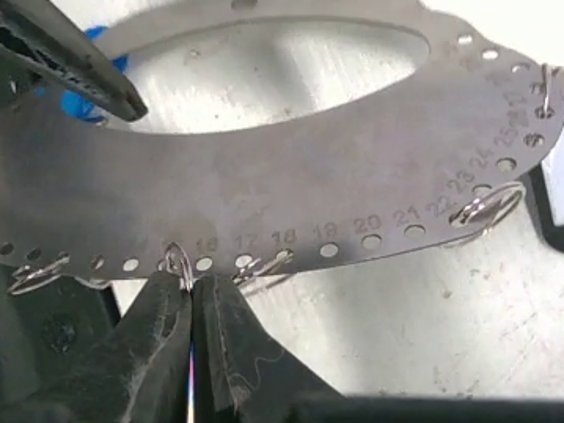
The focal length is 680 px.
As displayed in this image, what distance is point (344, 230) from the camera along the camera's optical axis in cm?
15.5

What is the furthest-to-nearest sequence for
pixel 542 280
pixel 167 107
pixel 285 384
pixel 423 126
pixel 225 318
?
pixel 167 107
pixel 542 280
pixel 423 126
pixel 225 318
pixel 285 384

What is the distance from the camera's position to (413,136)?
165 millimetres

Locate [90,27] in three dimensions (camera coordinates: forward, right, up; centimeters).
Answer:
(24.6, -7.1, 6.8)

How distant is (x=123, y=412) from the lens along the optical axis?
0.072 meters

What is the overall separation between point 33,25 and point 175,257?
2.44 inches

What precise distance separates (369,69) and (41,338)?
0.157m

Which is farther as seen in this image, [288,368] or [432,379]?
[432,379]

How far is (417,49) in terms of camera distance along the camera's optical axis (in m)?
0.222

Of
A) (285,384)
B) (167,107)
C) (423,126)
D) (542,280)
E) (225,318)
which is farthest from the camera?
(167,107)

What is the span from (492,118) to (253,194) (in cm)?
5.7

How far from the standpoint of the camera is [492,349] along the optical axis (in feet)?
0.728

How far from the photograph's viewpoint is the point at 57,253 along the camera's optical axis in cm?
16.7

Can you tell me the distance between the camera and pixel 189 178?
17.2 centimetres

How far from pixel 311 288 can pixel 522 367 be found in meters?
0.069

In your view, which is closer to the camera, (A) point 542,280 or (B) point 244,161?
(B) point 244,161

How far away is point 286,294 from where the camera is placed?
0.771 ft

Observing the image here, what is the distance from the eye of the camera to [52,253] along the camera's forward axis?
0.548 ft

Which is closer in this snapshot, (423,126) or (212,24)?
(423,126)

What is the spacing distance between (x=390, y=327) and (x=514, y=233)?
1.91 inches

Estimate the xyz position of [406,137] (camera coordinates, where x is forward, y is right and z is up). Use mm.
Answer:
(165, 29, 17)

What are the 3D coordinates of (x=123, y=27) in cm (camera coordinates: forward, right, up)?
(22.2, -5.3, 6.1)
